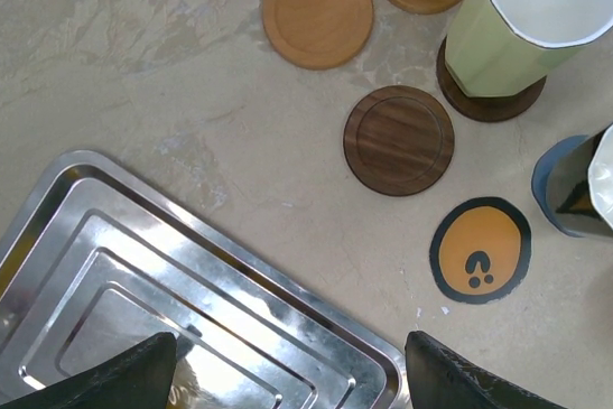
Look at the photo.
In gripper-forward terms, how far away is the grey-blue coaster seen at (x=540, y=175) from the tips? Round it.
Still 21 cm.
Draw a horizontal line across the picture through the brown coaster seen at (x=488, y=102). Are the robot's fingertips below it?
Yes.
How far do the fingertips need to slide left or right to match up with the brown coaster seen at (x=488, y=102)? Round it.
15 cm to the right, roughly.
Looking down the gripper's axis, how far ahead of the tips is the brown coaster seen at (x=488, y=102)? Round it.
It's 25 cm.
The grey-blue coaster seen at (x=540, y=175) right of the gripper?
yes
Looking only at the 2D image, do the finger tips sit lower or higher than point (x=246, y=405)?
The finger tips are higher in the 2D image.
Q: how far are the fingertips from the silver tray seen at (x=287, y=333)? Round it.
I'd put it at 22 cm.
